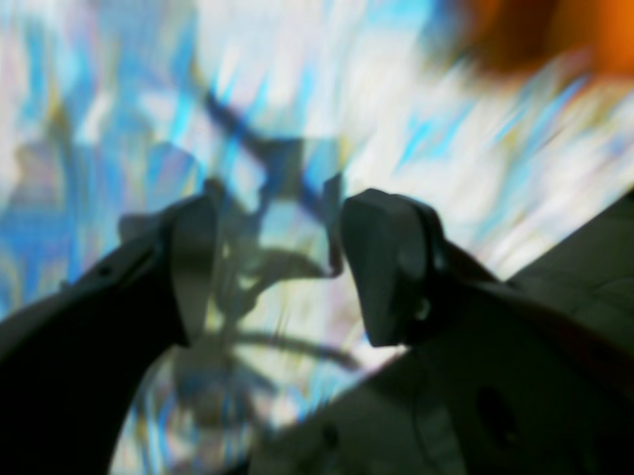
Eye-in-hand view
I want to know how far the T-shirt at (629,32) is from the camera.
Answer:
142mm
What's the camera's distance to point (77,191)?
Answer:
137mm
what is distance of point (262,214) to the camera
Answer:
150mm
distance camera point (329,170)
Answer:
145mm
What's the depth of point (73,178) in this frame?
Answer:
134mm
